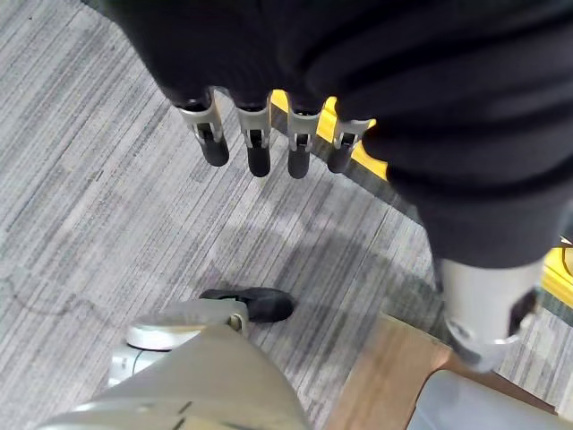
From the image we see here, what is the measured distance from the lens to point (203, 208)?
1.848 ft

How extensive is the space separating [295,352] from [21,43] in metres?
0.825

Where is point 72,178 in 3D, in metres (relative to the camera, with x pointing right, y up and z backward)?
(-0.425, 0.103, -0.536)

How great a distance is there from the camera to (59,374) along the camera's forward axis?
51.3 centimetres

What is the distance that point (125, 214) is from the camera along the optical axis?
544 millimetres

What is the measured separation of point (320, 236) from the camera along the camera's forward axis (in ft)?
1.930

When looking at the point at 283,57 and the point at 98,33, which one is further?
the point at 98,33

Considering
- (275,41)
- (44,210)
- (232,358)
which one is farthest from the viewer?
(44,210)

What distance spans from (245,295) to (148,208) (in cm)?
25.8

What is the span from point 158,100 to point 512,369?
3.155ft

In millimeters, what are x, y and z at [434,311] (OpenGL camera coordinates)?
(307, -172, -608)

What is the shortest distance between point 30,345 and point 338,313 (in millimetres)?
584

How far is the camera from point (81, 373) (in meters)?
0.518

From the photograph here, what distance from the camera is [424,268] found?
610mm

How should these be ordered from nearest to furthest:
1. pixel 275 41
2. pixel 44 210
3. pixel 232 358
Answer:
pixel 275 41 < pixel 232 358 < pixel 44 210

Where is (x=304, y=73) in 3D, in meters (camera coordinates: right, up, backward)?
(0.003, 0.037, -0.064)

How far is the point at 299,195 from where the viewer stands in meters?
0.586

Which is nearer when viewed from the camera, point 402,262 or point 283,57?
point 283,57

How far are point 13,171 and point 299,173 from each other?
623mm

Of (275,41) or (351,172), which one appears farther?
(351,172)

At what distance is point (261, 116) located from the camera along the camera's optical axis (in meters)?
0.139

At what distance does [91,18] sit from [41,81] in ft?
0.529

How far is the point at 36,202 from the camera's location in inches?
20.66
